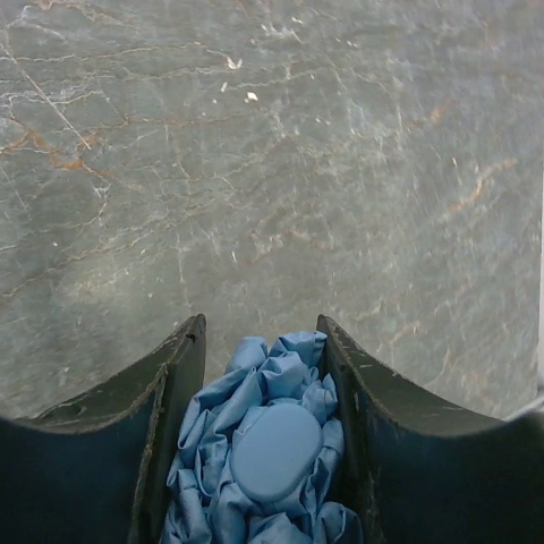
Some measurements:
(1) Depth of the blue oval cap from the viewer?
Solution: 8.8 cm.
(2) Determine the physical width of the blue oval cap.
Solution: 1.4 cm.
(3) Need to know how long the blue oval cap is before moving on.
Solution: 2.0 cm.
